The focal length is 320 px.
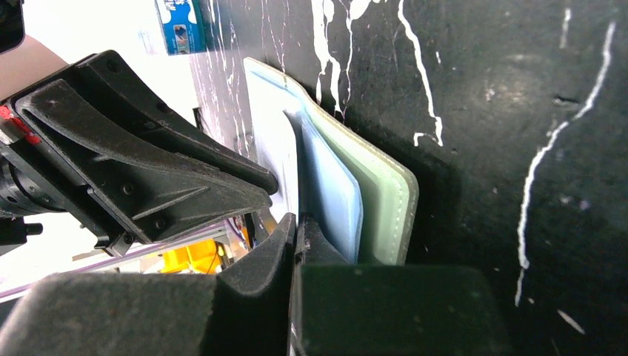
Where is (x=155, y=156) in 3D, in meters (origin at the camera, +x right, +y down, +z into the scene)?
(-0.083, -0.013, 0.167)

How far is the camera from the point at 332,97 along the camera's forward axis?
12.3 cm

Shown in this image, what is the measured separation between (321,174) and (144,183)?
0.378 ft

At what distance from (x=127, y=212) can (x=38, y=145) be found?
0.172 ft

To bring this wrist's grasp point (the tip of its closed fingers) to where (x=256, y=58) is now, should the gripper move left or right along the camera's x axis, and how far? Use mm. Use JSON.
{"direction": "left", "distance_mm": 29}

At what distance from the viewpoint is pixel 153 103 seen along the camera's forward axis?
0.187m

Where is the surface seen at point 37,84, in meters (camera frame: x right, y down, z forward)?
(-0.136, -0.048, 0.155)

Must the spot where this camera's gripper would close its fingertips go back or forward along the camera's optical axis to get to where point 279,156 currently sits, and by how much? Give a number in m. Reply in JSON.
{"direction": "forward", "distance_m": 0.026}

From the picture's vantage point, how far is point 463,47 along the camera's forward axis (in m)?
0.065

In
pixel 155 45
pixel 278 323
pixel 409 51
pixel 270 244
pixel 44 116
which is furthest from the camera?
pixel 155 45

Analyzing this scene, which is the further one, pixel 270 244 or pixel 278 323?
pixel 270 244

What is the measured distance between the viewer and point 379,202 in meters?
0.093

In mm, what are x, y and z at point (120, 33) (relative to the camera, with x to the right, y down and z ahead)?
(-349, -265, 570)

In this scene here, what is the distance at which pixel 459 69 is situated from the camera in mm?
68

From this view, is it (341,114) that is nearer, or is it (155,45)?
(341,114)

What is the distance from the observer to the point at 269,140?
188 millimetres

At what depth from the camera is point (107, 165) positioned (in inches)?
6.76

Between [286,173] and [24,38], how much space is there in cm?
15.7

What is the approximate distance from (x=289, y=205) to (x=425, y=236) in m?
0.095

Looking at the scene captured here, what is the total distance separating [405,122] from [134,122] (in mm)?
161

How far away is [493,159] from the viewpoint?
6.6 cm

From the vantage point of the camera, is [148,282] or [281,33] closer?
[148,282]

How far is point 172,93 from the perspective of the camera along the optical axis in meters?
0.671

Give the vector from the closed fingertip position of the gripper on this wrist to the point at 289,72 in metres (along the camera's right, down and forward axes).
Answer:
(-0.005, -0.071, 0.007)

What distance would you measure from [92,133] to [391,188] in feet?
0.482

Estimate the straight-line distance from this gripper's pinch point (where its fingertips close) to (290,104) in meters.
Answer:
0.053

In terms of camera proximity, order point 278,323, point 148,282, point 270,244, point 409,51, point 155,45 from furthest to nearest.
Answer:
1. point 155,45
2. point 270,244
3. point 409,51
4. point 278,323
5. point 148,282
